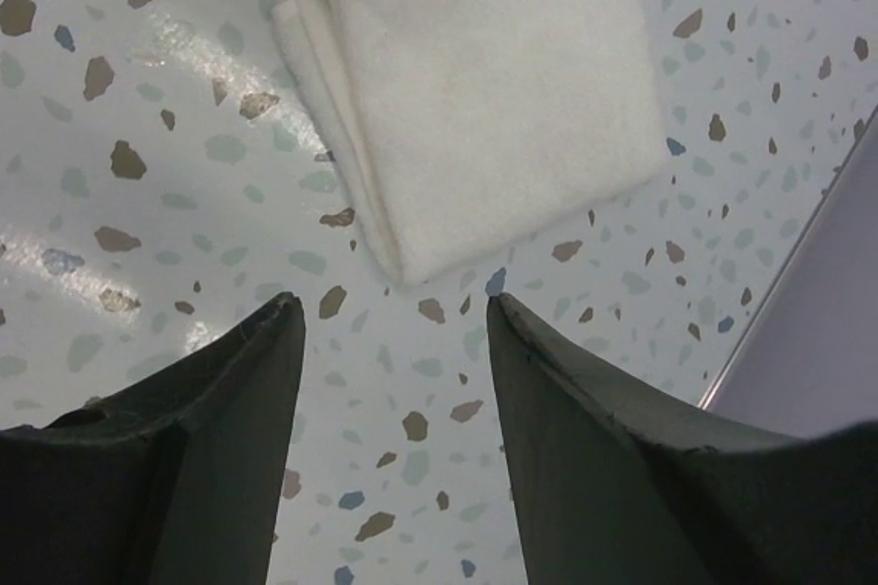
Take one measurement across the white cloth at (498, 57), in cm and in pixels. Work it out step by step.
Actual span ≈ 18.9 cm
Endpoints: (319, 125), (639, 4)
Apparent span = √((639 − 319)² + (125 − 4)²) = 342 px
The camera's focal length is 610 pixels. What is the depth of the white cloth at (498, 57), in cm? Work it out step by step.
Distance = focal length × actual span / apparent span = 610 × 18.9 / 342 = 33.7 cm
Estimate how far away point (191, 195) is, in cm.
30.2
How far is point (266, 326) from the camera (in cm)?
11.4
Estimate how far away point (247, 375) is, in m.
0.09
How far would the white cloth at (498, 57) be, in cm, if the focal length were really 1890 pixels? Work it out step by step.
Distance = focal length × actual span / apparent span = 1890 × 18.9 / 342 = 104.4 cm
